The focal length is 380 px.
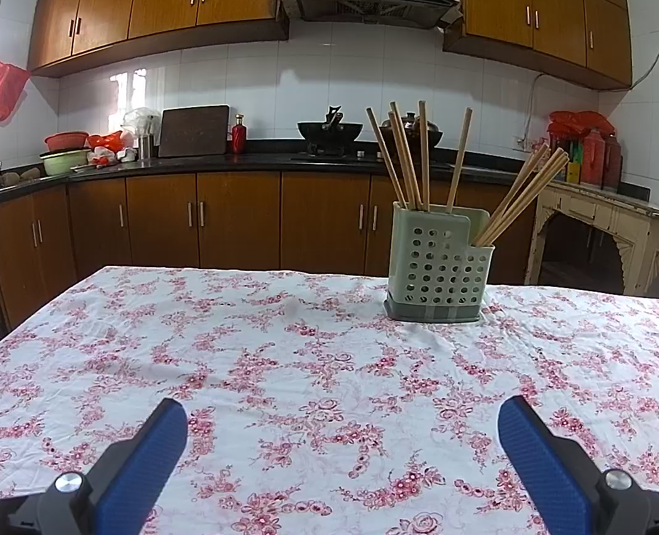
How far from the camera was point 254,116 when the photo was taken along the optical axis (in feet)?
6.669

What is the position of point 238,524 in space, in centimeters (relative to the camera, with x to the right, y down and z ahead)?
(-5.9, 15.8, 19.1)

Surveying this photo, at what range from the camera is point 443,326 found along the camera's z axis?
0.468 metres

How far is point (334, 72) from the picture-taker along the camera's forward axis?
76.87 inches

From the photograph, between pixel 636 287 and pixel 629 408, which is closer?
pixel 629 408

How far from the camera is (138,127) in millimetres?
1967

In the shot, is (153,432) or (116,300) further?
(116,300)

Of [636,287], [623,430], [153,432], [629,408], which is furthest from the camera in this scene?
[636,287]

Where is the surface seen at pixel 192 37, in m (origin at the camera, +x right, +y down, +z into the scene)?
(-0.752, -1.270, 1.694)

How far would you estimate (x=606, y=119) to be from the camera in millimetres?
1831

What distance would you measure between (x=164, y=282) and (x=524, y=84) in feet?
7.549

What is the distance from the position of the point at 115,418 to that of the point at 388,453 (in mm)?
230

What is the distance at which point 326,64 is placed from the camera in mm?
1940

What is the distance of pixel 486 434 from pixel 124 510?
0.290m

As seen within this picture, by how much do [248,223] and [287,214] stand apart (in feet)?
0.585

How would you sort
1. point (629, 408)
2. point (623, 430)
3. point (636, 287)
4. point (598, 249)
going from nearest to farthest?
point (623, 430) → point (629, 408) → point (636, 287) → point (598, 249)

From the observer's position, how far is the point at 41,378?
0.299 m

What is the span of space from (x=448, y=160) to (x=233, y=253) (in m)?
1.319

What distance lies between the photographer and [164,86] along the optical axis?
197.8cm

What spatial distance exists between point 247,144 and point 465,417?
2055mm

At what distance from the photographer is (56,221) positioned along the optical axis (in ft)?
4.997

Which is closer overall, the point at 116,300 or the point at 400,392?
the point at 400,392

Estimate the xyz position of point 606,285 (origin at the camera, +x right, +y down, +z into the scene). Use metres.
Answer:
(1.094, 0.051, 1.203)
